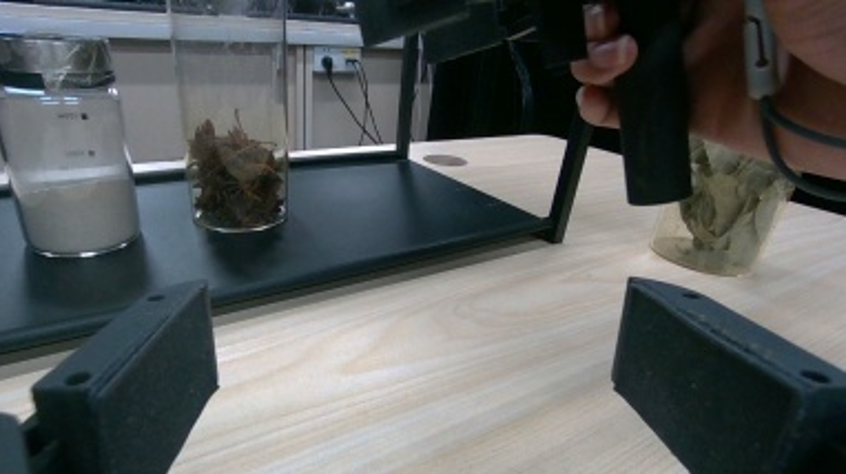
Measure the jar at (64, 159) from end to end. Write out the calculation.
Actual span: about 10.7 cm
Edges: (41, 34), (82, 256)
Span in the image = sqrt((82 - 41)^2 + (256 - 34)^2) = 226 px
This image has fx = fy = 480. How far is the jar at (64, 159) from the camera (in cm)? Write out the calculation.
Distance = focal length * actual span / span in the image = 480 * 10.7 / 226 = 22.7 cm
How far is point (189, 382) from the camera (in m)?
0.09
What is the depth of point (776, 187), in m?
0.29
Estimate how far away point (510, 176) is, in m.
0.49
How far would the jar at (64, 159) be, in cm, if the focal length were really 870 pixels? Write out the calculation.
Distance = focal length * actual span / span in the image = 870 * 10.7 / 226 = 41.2 cm
